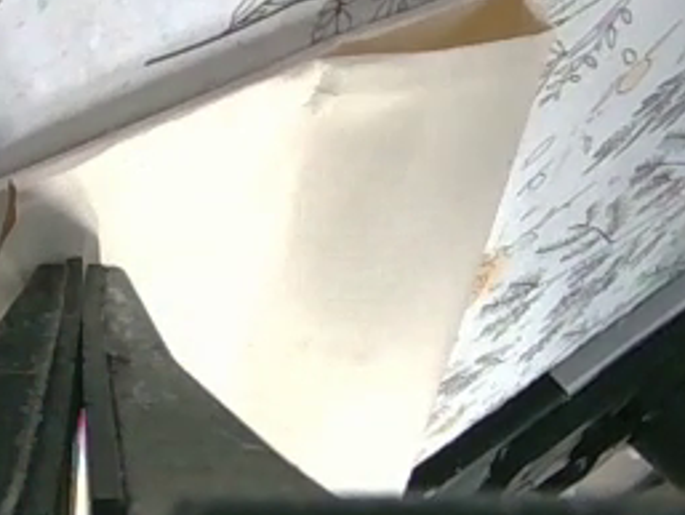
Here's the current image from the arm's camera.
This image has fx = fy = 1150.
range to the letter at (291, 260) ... 17.6 cm.
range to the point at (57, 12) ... 11.0 cm.
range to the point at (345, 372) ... 20.8 cm.
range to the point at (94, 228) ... 14.1 cm.
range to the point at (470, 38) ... 16.3 cm.
